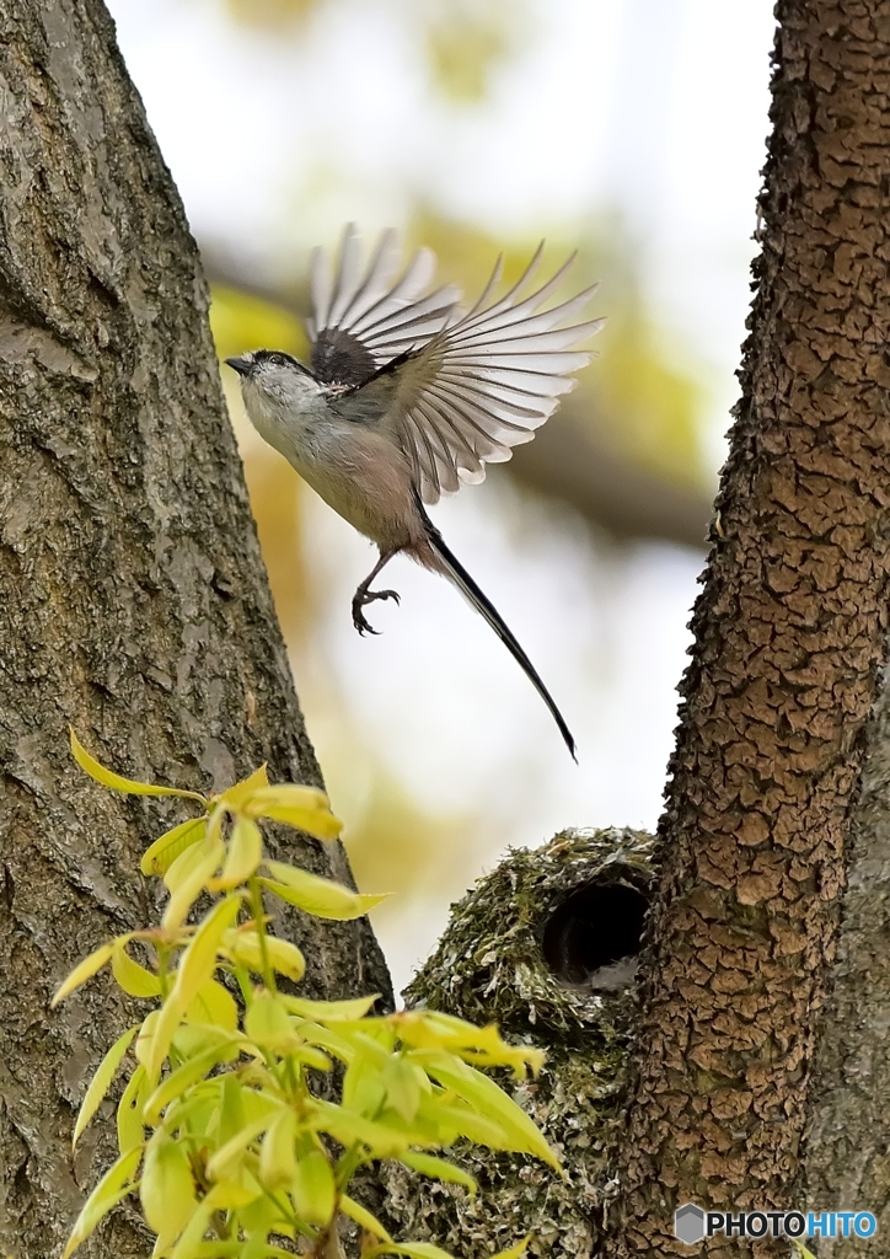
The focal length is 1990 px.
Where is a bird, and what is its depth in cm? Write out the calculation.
Pixel: (414, 402)
Edges: (396, 231), (573, 756)
Span in the image = √((573 - 396)² + (756 - 231)²) = 554 px
True span ≈ 14.3 cm
Distance = focal length · true span / span in the image = 1990 · 14.3 / 554 = 51.4 cm
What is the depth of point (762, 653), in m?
0.343
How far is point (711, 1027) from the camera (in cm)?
34.8
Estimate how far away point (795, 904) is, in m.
0.345
